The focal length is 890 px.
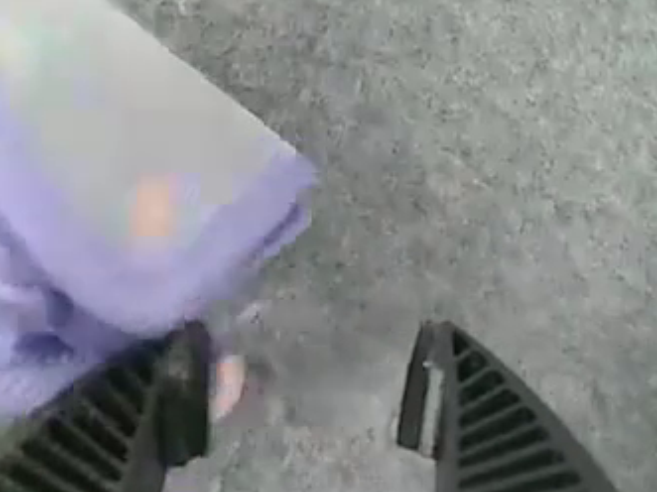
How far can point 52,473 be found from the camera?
0.10 m

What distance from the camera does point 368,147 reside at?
0.32 meters

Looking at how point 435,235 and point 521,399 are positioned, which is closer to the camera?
point 521,399

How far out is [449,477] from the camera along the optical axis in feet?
0.33

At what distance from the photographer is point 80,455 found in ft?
0.34

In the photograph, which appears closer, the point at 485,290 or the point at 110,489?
the point at 110,489

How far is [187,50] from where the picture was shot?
0.32 metres

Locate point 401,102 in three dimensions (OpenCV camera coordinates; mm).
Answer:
(26, -52, 322)

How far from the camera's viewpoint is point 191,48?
0.32 meters

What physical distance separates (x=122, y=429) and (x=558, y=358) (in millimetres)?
226

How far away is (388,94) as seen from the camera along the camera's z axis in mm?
322

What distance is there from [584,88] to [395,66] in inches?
2.74

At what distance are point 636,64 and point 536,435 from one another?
25.9 cm

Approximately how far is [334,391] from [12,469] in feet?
0.68

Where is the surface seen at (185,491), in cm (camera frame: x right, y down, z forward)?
(-4.6, 7.8, 28.9)

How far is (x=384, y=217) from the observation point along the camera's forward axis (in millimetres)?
313

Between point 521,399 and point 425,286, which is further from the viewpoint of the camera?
point 425,286

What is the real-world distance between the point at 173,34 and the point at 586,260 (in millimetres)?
167

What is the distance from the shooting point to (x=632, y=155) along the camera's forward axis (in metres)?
0.33

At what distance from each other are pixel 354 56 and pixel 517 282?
0.325ft

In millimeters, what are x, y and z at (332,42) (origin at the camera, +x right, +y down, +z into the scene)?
(1, -74, 323)
